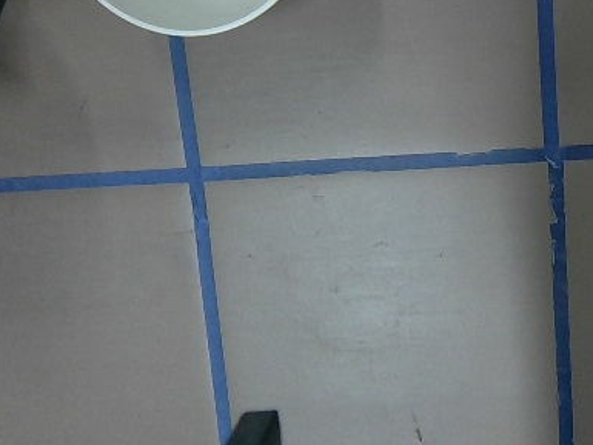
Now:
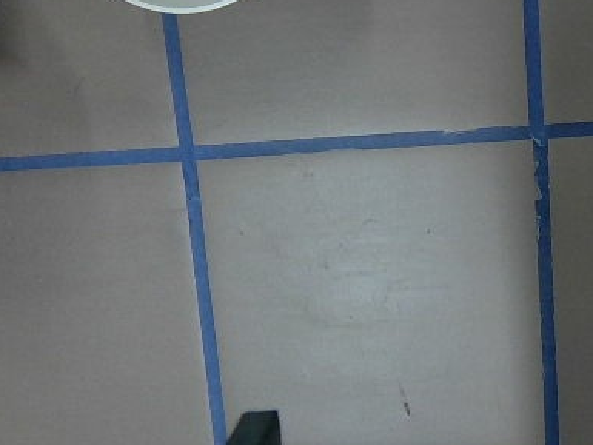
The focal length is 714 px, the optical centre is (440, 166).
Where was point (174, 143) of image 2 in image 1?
[182, 165]
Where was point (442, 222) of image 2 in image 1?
[455, 246]
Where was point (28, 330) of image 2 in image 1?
[33, 353]
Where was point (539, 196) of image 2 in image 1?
[554, 220]
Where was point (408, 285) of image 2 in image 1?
[420, 310]
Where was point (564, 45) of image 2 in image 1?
[580, 65]
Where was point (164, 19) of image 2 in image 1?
[170, 41]
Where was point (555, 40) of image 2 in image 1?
[571, 61]
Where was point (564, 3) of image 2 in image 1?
[581, 23]
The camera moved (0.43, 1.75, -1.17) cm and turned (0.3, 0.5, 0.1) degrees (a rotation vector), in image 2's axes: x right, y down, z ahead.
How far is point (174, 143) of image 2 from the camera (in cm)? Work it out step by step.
Same point in image 1: (182, 165)
Lens distortion: small
Corrected for the turn = (182, 165) rotated by (-0.3, -0.5, -0.1) degrees = (175, 169)
Parallax in y = 169 - 143 = 26 px
Pixels from centre = 169 - 166 = 3 px
Depth = (focal length * move down - pixels from centre * move ahead) / parallax = (714 * 1.75 - 3 * (-1.17)) / 26 = (1249.5 - (-3.51)) / 26 = 1253.01 / 26 = 48.2 cm
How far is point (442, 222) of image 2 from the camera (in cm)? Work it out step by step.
Same point in image 1: (455, 246)
Lens distortion: small
Corrected for the turn = (455, 246) rotated by (-0.3, -0.5, -0.1) degrees = (449, 250)
Parallax in y = 250 - 222 = 28 px
Pixels from centre = 250 - 166 = 84 px
Depth = (focal length * move down - pixels from centre * move ahead) / parallax = (714 * 1.75 - 84 * (-1.17)) / 28 = (1249.5 - (-98.28)) / 28 = 1347.78 / 28 = 48.1 cm
